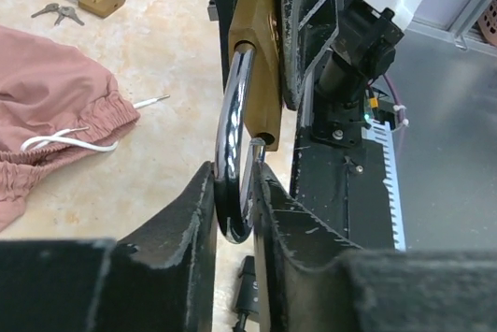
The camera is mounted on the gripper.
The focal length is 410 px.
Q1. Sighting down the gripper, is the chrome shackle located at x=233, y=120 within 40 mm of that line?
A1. yes

